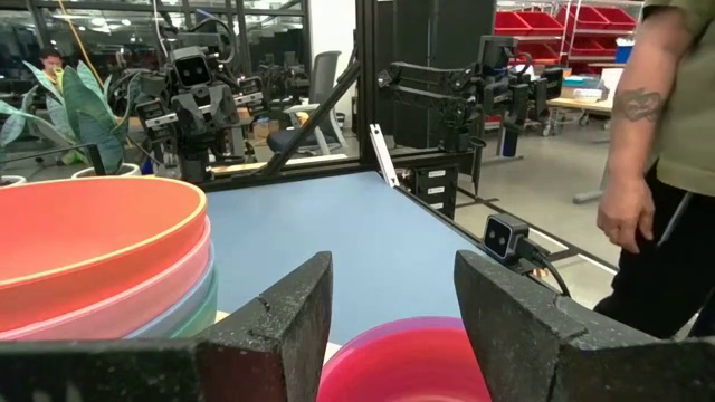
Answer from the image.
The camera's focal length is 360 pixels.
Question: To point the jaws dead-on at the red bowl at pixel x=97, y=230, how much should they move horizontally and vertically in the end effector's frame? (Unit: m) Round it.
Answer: The gripper should go 0.20 m to the left and 0.05 m down.

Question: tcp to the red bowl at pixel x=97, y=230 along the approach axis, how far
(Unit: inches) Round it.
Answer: 5 in along the approach axis.

